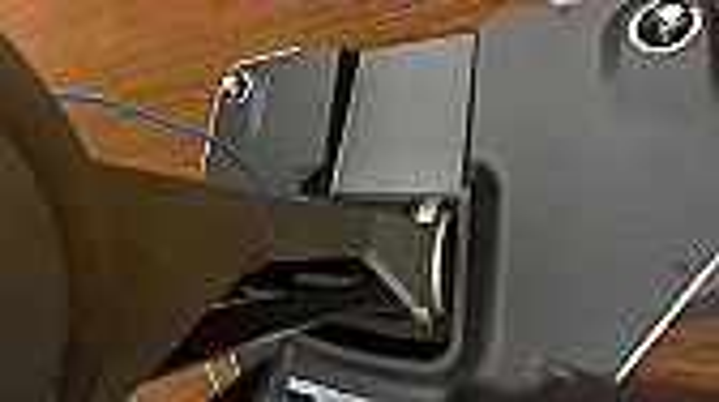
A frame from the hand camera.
Give the depth of the surface at (626, 138) relative to the camera. (Unit: centimetres) A rough figure will do. Return JSON.

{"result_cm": 37}

Please tell me the depth of the surface at (361, 241) as seen from the camera. (Unit: centimetres) A rough figure will do. Return JSON.

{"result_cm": 27}

Please tell me the depth of the surface at (44, 245) as seen from the camera. (Unit: centimetres) A rough figure will do. Return JSON.

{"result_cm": 8}

Report the depth value at the surface at (631, 160). (Unit: centimetres) A rough figure will do. Return JSON.

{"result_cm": 37}

